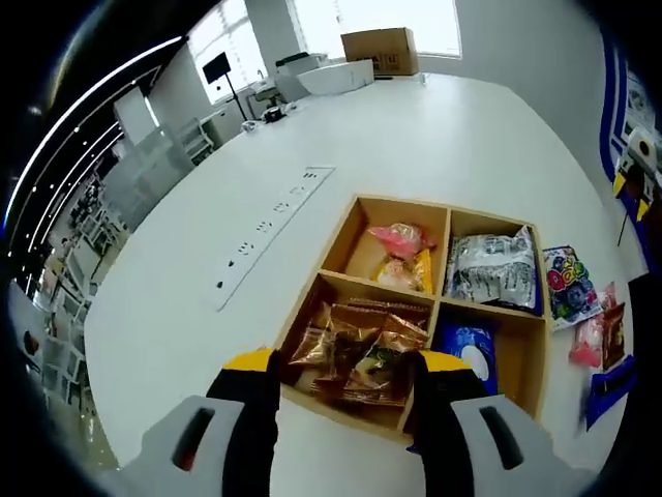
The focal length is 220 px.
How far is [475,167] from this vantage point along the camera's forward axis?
0.295 m

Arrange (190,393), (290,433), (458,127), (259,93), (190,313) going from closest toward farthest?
(290,433), (190,393), (190,313), (458,127), (259,93)

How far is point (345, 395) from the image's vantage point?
123mm

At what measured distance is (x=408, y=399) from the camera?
0.350 feet

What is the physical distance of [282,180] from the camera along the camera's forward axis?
1.208 feet

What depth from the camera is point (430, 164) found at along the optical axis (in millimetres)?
318

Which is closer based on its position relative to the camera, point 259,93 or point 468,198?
point 468,198

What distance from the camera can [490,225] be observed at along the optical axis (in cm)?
17.7

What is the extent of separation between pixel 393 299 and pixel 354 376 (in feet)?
0.209

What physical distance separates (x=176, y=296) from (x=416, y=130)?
55.6cm

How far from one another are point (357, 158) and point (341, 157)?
32mm

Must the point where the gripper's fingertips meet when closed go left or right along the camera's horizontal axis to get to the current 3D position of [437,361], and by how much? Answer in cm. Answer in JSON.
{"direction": "right", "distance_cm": 4.8}

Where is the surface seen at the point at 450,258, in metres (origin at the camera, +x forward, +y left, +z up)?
(0.193, -0.104, -0.007)

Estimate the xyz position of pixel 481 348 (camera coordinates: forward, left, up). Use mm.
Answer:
(107, -87, -61)

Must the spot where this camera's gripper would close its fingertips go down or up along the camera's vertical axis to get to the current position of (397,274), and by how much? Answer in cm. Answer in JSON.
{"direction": "up", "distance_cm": 3.2}

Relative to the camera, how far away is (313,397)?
126mm

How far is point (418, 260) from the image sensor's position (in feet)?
0.572

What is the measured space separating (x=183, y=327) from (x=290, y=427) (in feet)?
0.622

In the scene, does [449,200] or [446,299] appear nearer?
[446,299]

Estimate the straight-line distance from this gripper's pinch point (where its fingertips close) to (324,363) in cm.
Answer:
3.5

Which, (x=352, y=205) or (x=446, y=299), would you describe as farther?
(x=352, y=205)

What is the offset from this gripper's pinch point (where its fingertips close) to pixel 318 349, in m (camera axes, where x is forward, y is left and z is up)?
(0.024, 0.016, -0.022)

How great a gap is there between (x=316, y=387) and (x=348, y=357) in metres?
0.033

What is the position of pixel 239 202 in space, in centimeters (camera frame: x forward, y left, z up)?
(35.9, 19.0, 9.0)

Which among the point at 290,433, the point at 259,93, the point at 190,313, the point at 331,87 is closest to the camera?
the point at 290,433

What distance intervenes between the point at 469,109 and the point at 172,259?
86.9 cm

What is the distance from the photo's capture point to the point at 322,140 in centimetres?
45.3
